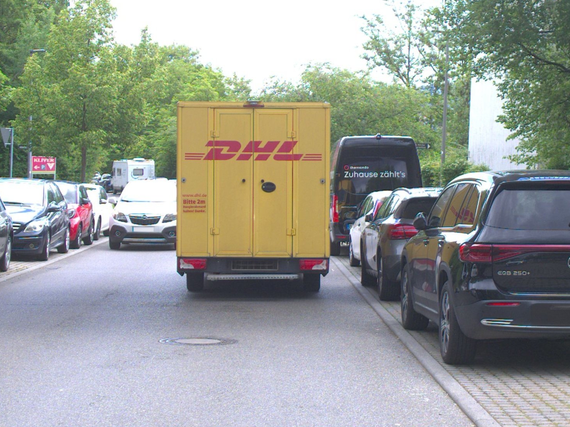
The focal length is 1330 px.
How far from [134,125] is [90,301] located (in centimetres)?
2317

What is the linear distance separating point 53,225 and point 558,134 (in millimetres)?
12623

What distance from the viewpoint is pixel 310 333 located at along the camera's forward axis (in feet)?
46.3

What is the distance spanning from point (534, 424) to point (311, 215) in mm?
9227

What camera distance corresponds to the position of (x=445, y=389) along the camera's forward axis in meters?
10.3

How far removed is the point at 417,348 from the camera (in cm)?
1274

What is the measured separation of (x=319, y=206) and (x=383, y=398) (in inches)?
314

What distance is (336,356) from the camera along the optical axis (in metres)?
12.2

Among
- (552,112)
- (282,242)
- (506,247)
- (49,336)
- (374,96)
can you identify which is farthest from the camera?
(374,96)

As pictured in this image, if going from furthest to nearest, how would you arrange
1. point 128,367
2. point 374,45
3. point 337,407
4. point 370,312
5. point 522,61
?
point 374,45, point 522,61, point 370,312, point 128,367, point 337,407

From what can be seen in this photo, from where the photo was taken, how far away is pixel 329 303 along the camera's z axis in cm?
1782

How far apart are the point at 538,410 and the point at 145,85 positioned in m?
32.8

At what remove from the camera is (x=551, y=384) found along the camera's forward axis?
10254mm

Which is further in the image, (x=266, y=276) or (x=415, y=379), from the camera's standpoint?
(x=266, y=276)

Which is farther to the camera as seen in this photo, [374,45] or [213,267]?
[374,45]

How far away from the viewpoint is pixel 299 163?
1760 centimetres

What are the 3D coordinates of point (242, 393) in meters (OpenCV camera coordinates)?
(-0.32, 1.35, 9.98)

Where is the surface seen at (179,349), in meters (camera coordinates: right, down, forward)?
(-1.00, 1.28, 12.57)

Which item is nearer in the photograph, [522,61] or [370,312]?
[370,312]

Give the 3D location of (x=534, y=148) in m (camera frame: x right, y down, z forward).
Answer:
(6.01, -1.56, 32.08)

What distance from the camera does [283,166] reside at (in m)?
17.6

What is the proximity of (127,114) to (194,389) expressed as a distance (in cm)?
3050

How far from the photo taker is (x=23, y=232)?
23.2 metres
